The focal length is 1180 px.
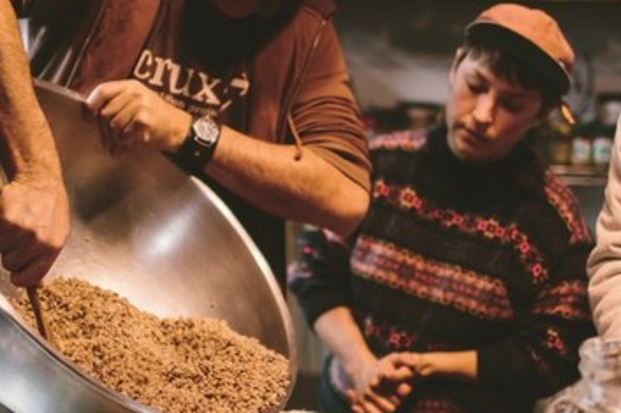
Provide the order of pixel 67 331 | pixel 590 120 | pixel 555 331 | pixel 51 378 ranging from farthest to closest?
pixel 590 120 → pixel 555 331 → pixel 67 331 → pixel 51 378

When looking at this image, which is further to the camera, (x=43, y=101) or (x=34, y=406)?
(x=43, y=101)

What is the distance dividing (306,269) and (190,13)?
2.09 feet

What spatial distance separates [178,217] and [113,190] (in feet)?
0.32

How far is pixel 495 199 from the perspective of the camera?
7.08ft

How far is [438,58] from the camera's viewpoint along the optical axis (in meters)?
4.04

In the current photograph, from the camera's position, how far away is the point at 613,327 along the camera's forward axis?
163 centimetres

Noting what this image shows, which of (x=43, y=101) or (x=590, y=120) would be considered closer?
(x=43, y=101)

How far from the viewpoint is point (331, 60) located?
1943mm

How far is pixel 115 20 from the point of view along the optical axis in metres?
1.78

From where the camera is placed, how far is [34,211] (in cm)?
127

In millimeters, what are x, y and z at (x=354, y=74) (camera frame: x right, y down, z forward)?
(150, -449, 4077)

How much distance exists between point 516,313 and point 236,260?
29.4 inches

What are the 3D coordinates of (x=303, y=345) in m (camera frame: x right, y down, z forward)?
(-0.02, 0.44, 3.70)

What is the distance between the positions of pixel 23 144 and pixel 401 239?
95cm

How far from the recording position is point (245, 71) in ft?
6.10

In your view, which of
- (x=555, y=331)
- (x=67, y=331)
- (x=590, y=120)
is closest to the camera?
(x=67, y=331)

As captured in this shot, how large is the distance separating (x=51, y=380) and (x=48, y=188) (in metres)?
0.28

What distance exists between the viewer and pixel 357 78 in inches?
160

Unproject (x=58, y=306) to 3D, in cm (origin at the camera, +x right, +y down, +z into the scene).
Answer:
(-31, 12, 143)

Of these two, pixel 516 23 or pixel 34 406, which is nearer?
pixel 34 406

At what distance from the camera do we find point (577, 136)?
143 inches

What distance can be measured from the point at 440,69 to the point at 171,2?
231 cm
